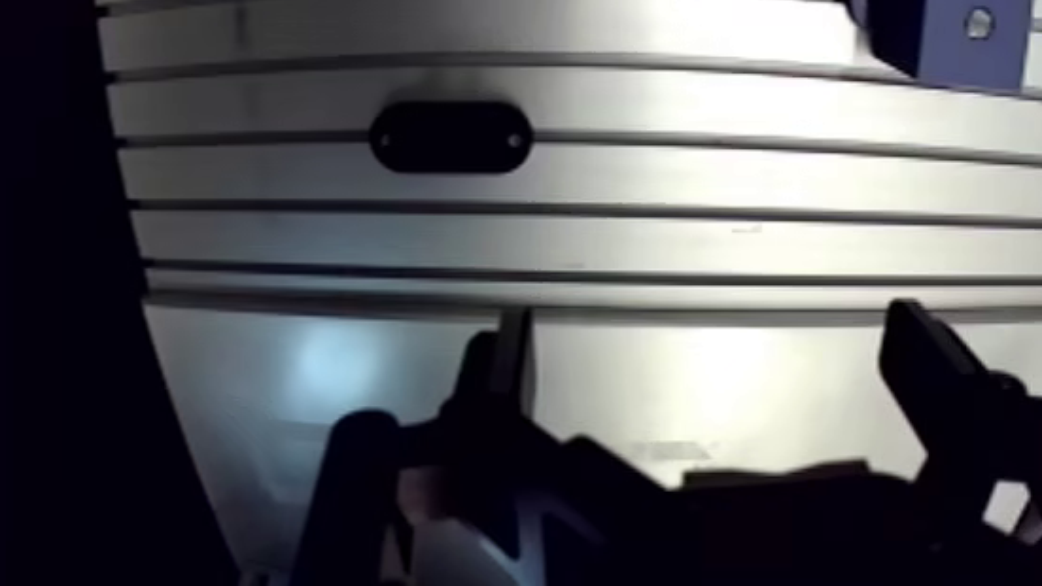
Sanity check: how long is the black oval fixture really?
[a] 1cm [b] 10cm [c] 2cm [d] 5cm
b
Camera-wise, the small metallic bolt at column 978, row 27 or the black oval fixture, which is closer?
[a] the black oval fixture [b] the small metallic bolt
b
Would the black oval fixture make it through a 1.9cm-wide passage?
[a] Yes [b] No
b
